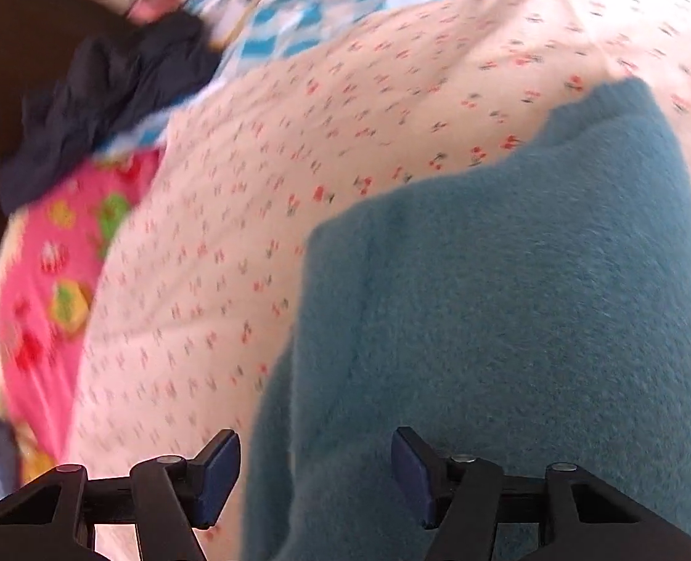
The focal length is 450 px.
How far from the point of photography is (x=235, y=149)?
51.0 centimetres

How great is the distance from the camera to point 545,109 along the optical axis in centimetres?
29.1

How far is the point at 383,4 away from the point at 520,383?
53.1cm

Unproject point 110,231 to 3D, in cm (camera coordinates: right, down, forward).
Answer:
(-32.3, -7.4, 57.9)

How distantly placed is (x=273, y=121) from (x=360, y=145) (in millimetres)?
164

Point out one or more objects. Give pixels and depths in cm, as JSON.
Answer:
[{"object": "cherry-print quilt", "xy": [291, 106], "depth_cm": 49.3}, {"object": "fuzzy teal garment", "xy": [500, 284], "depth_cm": 14.4}]

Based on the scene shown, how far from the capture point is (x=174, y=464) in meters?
0.090

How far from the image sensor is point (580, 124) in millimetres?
189

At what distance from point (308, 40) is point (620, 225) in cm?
54.6

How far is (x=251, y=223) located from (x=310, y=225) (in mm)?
66

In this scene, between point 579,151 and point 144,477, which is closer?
point 144,477

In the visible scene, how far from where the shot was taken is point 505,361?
0.428 feet

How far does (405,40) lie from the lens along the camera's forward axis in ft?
1.468

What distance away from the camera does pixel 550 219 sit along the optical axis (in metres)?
0.150

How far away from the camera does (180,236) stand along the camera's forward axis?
48.8 cm

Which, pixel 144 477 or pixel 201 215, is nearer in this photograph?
pixel 144 477

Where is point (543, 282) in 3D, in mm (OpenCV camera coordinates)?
(63, -1, 138)

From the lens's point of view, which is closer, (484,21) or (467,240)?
(467,240)
